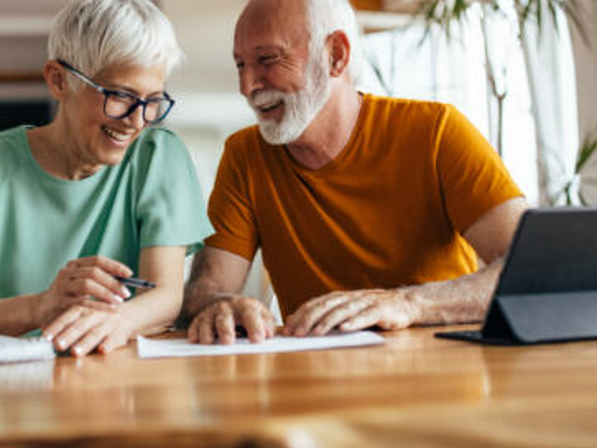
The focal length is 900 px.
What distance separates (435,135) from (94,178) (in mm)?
720

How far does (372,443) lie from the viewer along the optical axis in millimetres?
709

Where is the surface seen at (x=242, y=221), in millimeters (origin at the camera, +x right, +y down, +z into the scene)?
(-121, -5, 1936)

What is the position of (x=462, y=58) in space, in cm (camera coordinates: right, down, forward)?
(107, -108, 600)

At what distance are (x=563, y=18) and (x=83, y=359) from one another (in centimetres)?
391

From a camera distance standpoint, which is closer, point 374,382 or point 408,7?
point 374,382

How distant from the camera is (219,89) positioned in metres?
7.29

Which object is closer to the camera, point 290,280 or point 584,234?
point 584,234

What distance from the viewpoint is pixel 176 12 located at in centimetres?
666

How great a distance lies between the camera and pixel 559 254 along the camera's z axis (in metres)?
1.17

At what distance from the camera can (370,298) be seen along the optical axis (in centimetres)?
139

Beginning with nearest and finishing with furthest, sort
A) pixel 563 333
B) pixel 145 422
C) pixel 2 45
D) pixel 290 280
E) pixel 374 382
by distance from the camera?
pixel 145 422 < pixel 374 382 < pixel 563 333 < pixel 290 280 < pixel 2 45

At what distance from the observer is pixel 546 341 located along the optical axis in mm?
1136

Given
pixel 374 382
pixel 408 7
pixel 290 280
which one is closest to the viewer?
pixel 374 382

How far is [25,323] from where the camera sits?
1.35 meters

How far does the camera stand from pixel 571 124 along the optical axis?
475 centimetres

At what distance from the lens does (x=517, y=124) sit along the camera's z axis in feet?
17.4

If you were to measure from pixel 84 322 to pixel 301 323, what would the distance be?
314mm

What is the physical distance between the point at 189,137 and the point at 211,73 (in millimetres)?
581

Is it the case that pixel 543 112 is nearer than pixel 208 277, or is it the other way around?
pixel 208 277

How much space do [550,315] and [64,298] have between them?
66 cm

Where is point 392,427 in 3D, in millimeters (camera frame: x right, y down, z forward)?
(70, 155, 710)

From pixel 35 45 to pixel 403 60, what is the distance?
3.79 meters
